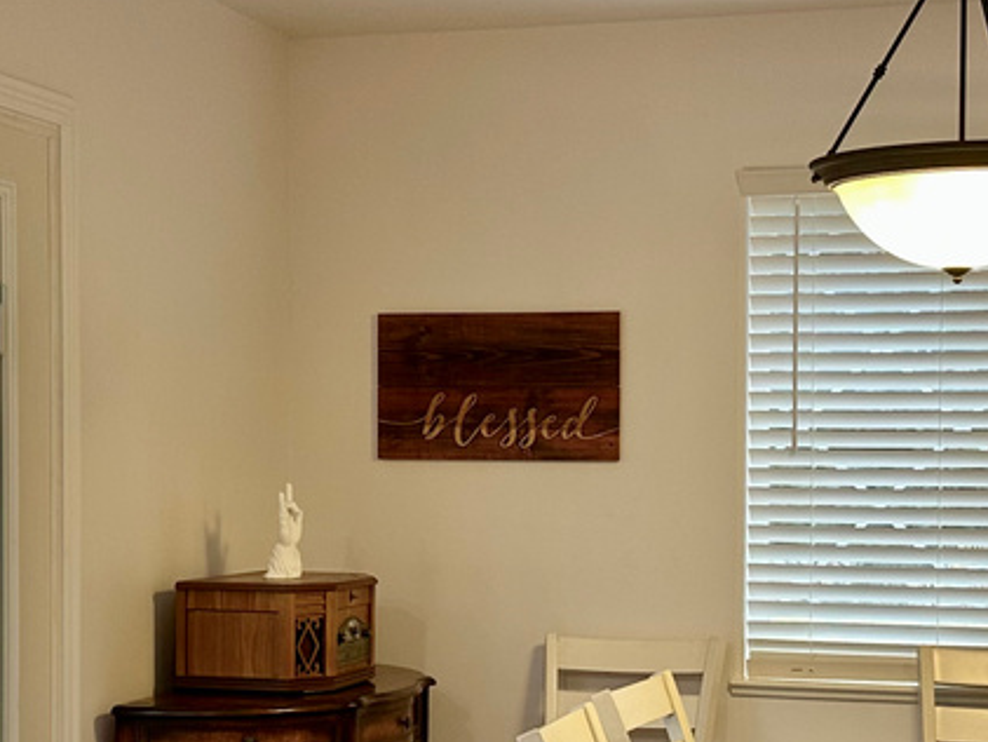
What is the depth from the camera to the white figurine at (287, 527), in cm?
435.5
